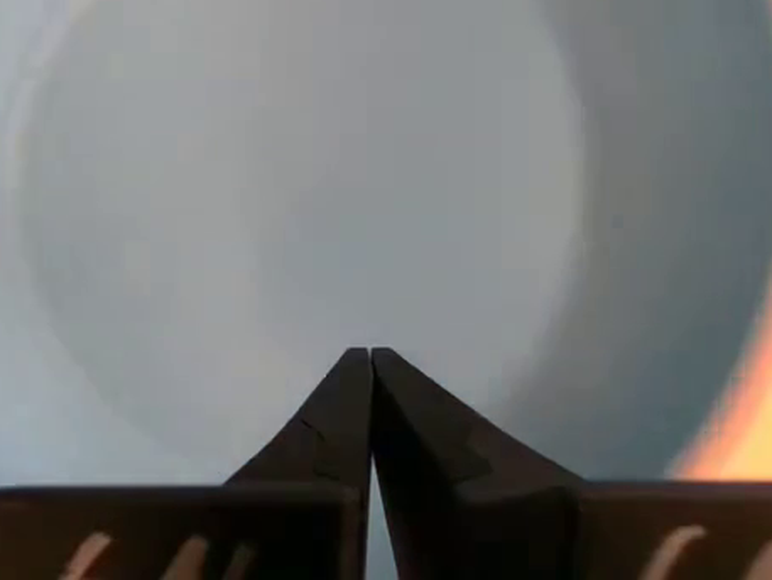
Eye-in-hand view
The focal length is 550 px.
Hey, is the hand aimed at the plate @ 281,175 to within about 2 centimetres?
no
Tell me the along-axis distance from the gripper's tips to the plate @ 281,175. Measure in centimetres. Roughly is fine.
8 centimetres
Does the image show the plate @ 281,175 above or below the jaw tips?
above
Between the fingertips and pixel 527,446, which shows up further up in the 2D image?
the fingertips
